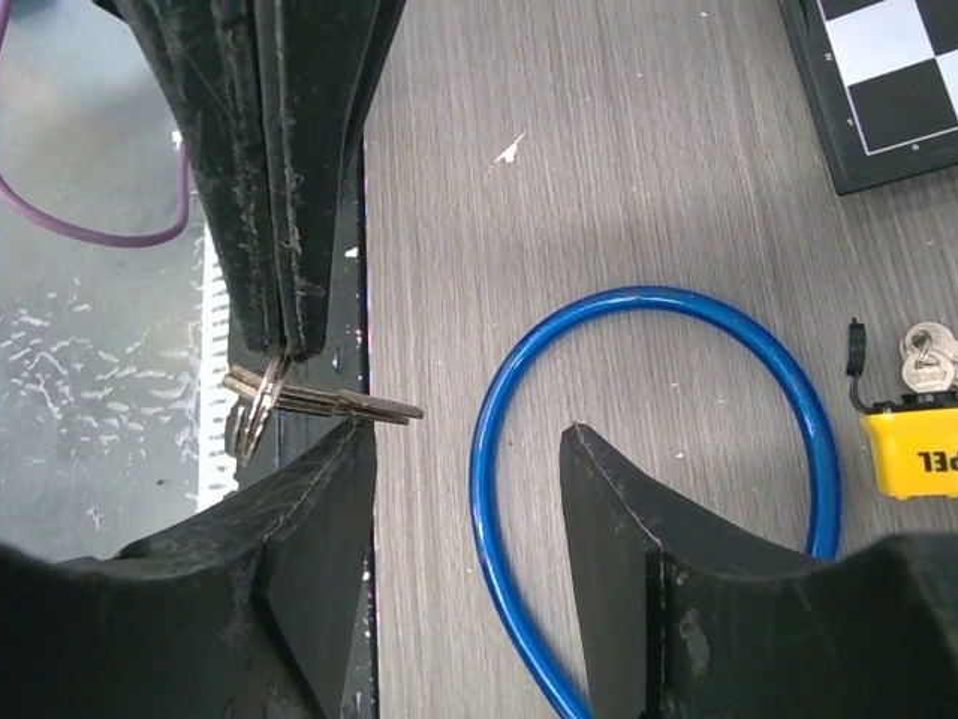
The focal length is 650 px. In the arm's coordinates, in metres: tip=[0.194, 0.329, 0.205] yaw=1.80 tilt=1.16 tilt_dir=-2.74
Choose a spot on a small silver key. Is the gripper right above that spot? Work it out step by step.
Small silver key: at (927, 366)
Going straight down, the gripper lands at: (613, 482)
Gap right in the picture ≈ 0.136 m
Gap up in the picture ≈ 0.044 m
Picture right, in the arm's axes = (cos(yaw), sin(yaw)) = (cos(1.80), sin(1.80)) = (-0.227, 0.974)
Picture up, in the arm's axes = (-sin(yaw), cos(yaw)) = (-0.974, -0.227)
Move = gap right * picture right + gap up * picture up = 0.136 * (-0.227, 0.974) + 0.044 * (-0.974, -0.227) = (-0.074, 0.122) m
New position = tip + move = (0.194, 0.329) + (-0.074, 0.122) = (0.120, 0.451) m
Distance to move = sqrt((-0.074)^2 + 0.122^2) = 0.143 m
Lined up (within 0.02 m)? 0.143 >= 0.02, so no
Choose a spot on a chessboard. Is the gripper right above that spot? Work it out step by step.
Chessboard: at (949, 81)
Going straight down, the gripper lands at: (613, 482)
Gap right in the picture ≈ 0.158 m
Gap up in the picture ≈ 0.166 m
Picture right, in the arm's axes = (cos(yaw), sin(yaw)) = (cos(1.80), sin(1.80)) = (-0.227, 0.974)
Picture up, in the arm's axes = (-sin(yaw), cos(yaw)) = (-0.974, -0.227)
Move = gap right * picture right + gap up * picture up = 0.158 * (-0.227, 0.974) + 0.166 * (-0.974, -0.227) = (-0.198, 0.116) m
New position = tip + move = (0.194, 0.329) + (-0.198, 0.116) = (-0.004, 0.445) m
Distance to move = sqrt((-0.198)^2 + 0.116^2) = 0.229 m
Lined up (within 0.02 m)? 0.229 >= 0.02, so no
